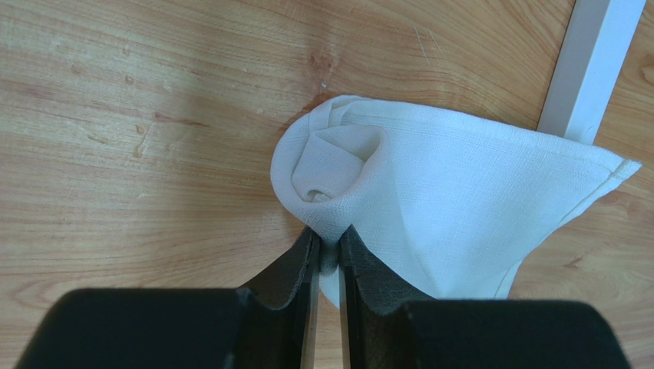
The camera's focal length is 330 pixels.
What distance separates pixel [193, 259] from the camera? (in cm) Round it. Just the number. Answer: 15
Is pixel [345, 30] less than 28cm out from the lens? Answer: yes
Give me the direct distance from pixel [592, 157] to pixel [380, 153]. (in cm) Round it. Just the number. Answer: 14
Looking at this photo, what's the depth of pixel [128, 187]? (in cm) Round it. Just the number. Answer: 13
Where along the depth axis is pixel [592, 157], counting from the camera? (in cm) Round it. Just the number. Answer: 19
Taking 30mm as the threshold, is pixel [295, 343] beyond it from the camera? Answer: yes
